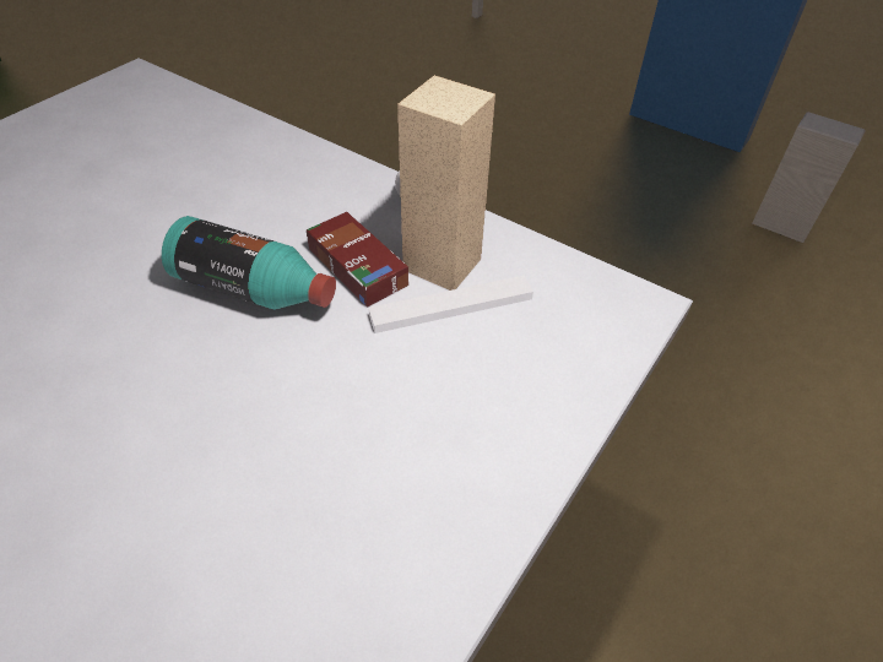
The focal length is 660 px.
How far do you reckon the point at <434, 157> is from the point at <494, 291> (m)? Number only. 0.153
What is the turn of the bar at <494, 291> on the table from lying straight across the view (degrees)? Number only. 17
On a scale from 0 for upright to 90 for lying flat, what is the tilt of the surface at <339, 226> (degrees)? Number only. 90
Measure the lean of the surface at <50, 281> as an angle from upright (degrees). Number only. 90
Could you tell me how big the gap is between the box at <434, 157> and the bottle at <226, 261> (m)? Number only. 0.080
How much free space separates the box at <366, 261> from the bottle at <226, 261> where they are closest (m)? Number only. 0.020
